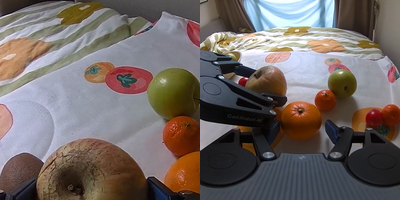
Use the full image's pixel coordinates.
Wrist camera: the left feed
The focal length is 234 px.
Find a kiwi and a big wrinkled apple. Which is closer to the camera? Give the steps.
Kiwi: pixel (18, 170), depth ≈ 17.8 cm
Big wrinkled apple: pixel (92, 191), depth ≈ 12.0 cm
Comparison: 12.0 < 17.8
Answer: big wrinkled apple
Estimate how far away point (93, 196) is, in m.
0.118
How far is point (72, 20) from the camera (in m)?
0.888
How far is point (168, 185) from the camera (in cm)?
15.5
